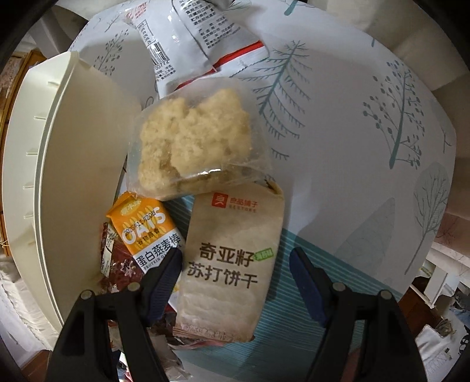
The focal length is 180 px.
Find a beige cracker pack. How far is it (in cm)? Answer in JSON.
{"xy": [235, 226], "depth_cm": 10.4}
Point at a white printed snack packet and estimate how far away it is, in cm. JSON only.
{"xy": [180, 61], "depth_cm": 10.7}
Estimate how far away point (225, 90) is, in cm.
8.4
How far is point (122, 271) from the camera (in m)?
0.124
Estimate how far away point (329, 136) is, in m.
0.105
